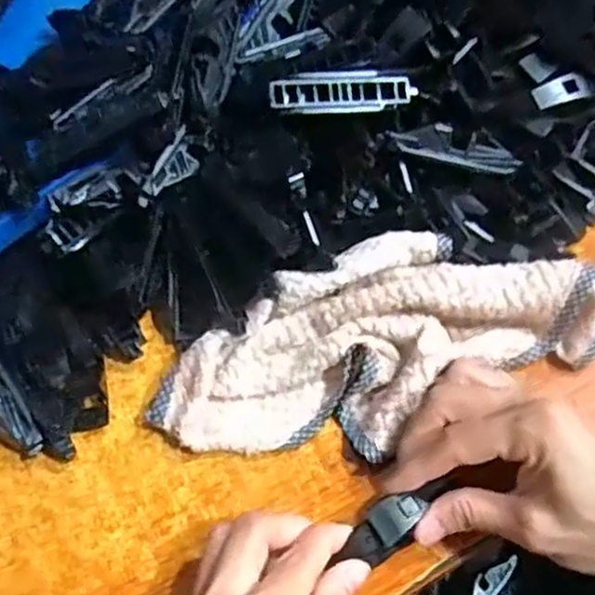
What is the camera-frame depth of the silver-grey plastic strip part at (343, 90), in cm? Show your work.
Edges: (268, 95), (417, 89)
Physical size parallel to the image plane: about 7.7 cm
Size in pixels = sqrt((417 - 268)^2 + (95 - 89)^2) = 149 px
Focal length: about 710 px
Depth = focal length * physical size / size in pixels = 710 * 7.7 / 149 = 36.7 cm
